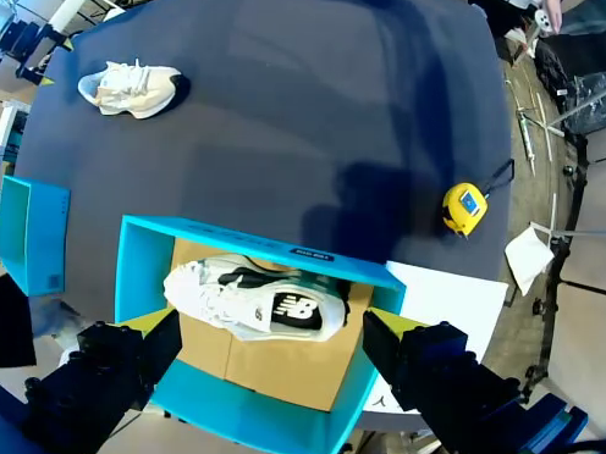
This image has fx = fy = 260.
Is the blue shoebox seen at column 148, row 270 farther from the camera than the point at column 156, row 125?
Nope.
